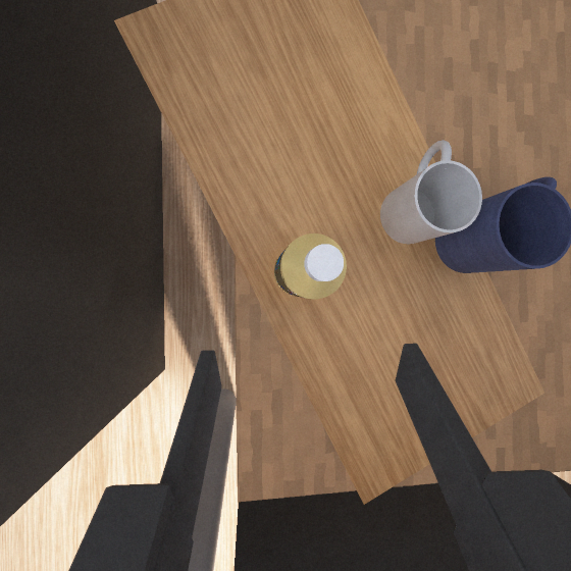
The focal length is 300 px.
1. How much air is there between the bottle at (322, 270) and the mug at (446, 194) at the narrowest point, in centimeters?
9.4
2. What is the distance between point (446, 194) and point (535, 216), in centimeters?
9.9
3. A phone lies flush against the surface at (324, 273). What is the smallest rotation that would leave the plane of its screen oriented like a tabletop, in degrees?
0
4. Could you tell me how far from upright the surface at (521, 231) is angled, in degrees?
0
